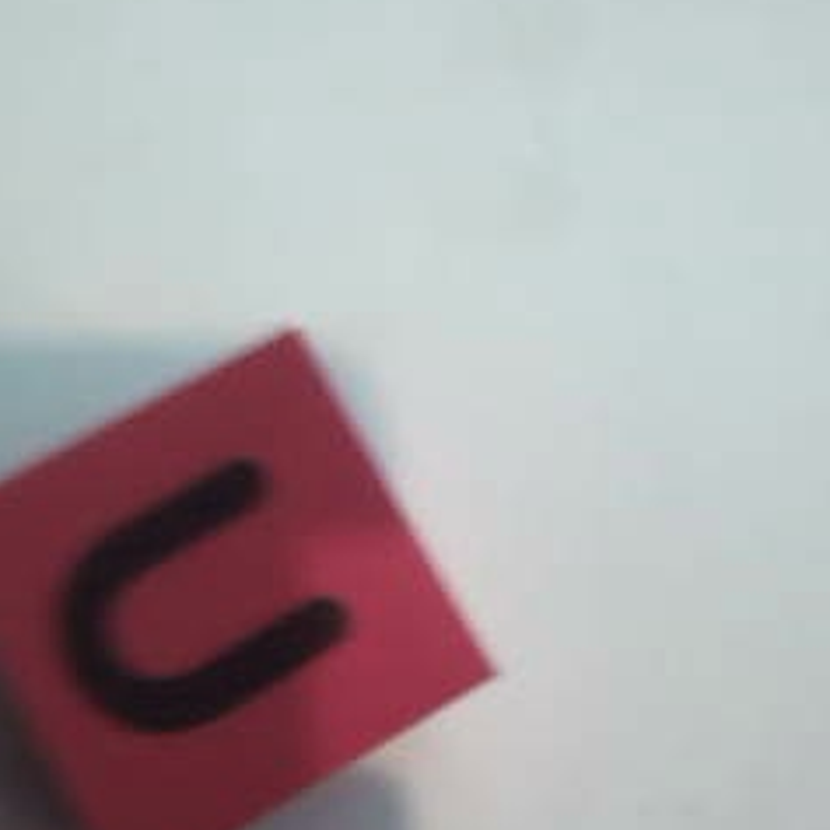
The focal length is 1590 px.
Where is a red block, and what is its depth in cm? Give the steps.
Pixel: (215, 618)
Opposite edges: (23, 710), (391, 499)
Apparent span = sqrt((391 - 23)^2 + (710 - 499)^2) = 424 px
Physical span: about 5.0 cm
Distance from the camera = focal length * physical span / apparent span = 1590 * 5.0 / 424 = 18.8 cm
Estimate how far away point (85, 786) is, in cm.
18.3
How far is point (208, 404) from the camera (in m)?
0.19
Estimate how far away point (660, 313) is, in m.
0.26
